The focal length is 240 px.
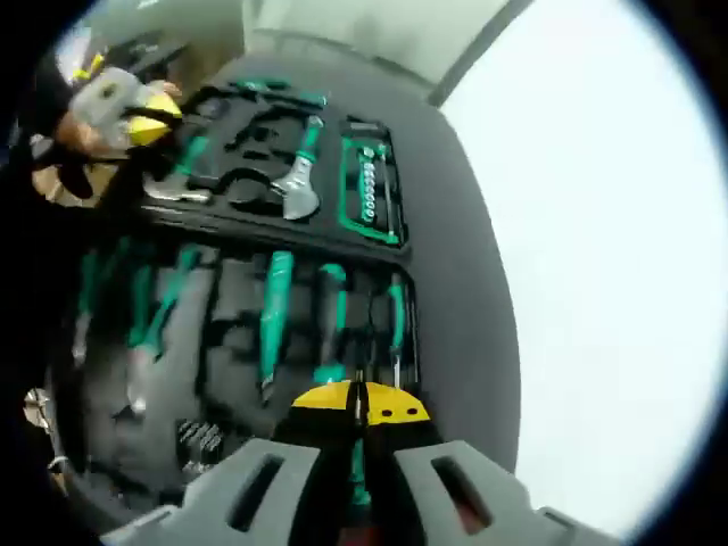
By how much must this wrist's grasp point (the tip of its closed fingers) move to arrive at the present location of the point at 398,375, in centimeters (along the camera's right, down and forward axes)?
(2.2, 3.9, 7.5)

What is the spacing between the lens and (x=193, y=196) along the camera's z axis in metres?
0.184

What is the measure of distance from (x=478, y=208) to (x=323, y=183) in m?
0.329

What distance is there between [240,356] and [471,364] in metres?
0.251

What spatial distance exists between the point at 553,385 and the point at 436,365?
0.828 ft

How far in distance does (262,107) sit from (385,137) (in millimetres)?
204

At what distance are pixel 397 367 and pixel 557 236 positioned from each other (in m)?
0.367

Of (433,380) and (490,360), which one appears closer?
(433,380)

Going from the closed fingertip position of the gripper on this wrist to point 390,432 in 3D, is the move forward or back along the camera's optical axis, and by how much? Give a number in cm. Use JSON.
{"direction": "back", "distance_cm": 6.3}

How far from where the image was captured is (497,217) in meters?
0.466

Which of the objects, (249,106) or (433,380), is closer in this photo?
(433,380)

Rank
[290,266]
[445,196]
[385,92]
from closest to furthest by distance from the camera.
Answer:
[290,266] < [445,196] < [385,92]

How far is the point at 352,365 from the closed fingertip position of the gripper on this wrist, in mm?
69

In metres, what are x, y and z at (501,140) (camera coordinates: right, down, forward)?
(0.350, -0.332, 0.465)

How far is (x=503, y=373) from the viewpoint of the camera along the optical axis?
11.26 inches

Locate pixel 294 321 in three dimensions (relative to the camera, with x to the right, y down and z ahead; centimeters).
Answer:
(-5.4, 3.9, 18.5)

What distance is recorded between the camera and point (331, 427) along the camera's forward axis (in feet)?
0.224

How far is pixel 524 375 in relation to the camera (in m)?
0.323

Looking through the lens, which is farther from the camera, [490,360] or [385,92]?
[385,92]

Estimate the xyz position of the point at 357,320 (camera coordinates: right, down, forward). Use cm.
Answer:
(-0.4, 4.2, 20.9)

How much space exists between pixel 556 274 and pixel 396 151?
0.348m

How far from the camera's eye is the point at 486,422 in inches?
9.30

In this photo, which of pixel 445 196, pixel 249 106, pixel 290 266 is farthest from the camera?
pixel 445 196

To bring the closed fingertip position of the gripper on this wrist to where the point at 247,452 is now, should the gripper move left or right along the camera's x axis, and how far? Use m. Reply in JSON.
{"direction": "left", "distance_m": 0.044}

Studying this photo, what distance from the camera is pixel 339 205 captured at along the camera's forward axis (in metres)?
0.251

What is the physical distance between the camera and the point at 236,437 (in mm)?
127

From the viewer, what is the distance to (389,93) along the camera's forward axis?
20.32 inches
